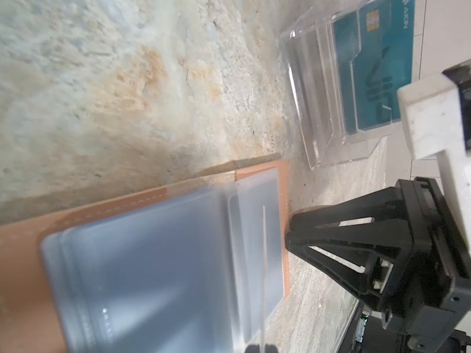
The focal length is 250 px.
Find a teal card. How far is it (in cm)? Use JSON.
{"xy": [375, 31], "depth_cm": 18.1}
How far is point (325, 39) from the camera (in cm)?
18.7
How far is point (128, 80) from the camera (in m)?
0.088
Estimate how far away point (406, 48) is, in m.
0.185
